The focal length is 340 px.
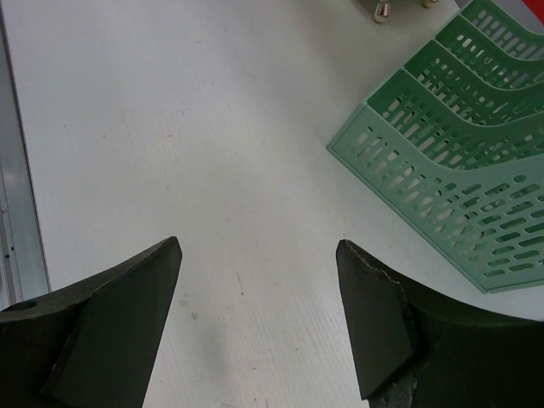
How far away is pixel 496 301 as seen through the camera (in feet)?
1.28

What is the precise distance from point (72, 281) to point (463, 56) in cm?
53.9

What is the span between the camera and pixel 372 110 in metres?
0.33

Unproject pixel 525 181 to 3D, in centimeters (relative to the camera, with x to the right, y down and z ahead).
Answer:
(20.9, -1.9, 27.6)

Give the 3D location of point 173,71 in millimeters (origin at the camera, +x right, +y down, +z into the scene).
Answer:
(-116, -157, 400)

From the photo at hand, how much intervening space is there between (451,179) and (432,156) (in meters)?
0.10

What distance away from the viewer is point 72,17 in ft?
1.29

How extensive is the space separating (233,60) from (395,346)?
1.370 ft

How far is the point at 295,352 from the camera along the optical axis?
1.021 ft

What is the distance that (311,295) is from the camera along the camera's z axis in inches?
13.25

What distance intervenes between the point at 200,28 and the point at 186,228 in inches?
10.69

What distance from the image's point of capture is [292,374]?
0.30m

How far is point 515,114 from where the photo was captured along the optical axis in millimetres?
394

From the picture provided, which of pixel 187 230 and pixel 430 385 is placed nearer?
pixel 430 385

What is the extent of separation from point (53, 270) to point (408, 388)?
304mm

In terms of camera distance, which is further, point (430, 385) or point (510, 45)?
point (510, 45)

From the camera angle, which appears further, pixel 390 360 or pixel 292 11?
pixel 292 11

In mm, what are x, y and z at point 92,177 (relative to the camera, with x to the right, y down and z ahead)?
(-174, -26, 326)

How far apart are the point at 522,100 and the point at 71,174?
0.49 m

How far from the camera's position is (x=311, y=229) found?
0.36 m

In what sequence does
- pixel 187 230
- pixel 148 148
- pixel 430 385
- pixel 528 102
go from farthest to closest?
1. pixel 528 102
2. pixel 148 148
3. pixel 187 230
4. pixel 430 385

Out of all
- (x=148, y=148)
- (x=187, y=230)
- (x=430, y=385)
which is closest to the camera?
(x=430, y=385)

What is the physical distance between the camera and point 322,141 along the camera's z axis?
1.367ft
